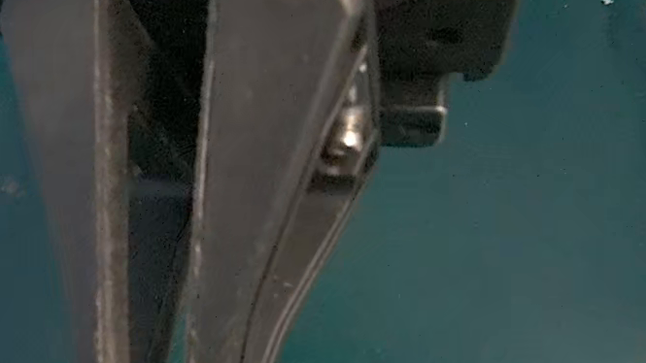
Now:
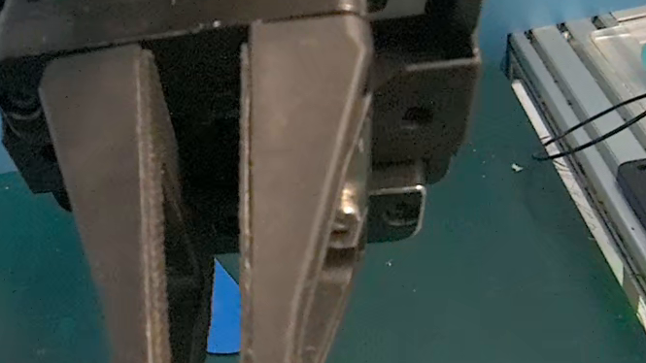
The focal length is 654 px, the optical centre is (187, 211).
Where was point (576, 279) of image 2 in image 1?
out of view
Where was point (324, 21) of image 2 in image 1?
moved
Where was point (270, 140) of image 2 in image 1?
moved
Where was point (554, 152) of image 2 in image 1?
out of view
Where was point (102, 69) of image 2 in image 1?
moved
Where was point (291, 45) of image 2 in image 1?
moved
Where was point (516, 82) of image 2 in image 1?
out of view
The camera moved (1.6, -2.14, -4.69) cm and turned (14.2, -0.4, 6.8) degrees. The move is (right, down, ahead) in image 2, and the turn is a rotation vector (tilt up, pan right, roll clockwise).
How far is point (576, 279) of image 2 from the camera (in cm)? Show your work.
Match in image 1: out of view, so can't triangulate
Depth by eye ~ 43.4 cm
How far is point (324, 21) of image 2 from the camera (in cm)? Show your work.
Match in image 1: it moved, so can't triangulate
Depth by eye ~ 11.1 cm
